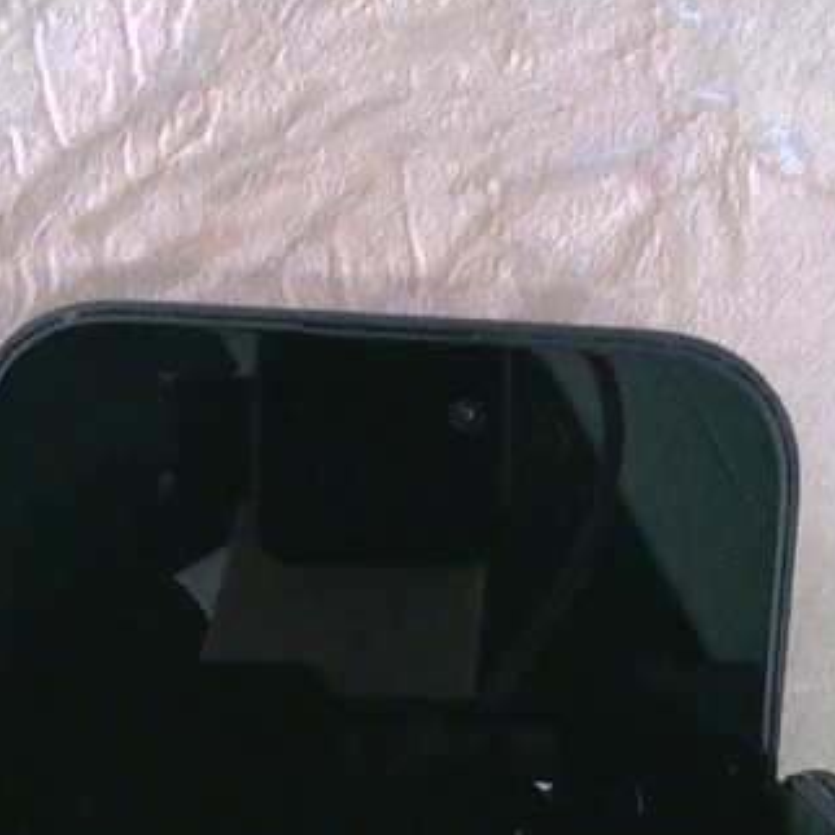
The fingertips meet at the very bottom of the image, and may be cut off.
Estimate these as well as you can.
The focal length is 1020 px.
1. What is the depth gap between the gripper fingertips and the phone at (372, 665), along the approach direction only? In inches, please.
0.2
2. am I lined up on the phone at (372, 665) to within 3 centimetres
yes
